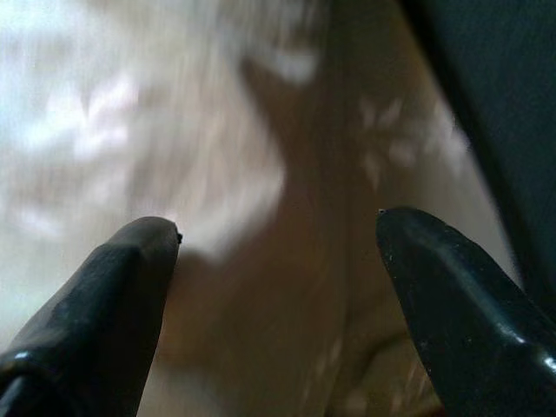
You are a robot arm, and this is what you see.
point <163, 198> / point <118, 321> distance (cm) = 5
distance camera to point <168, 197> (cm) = 11
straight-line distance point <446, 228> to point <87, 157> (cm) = 10
